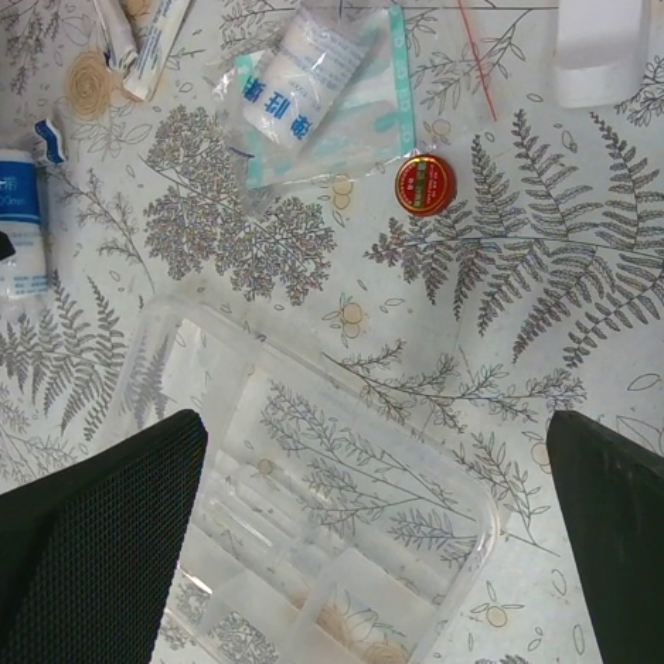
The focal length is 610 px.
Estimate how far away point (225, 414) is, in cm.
32.4
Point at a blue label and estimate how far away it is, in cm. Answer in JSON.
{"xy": [0, 177], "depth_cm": 33.9}
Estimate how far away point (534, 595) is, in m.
0.26
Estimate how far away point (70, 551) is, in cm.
8.7
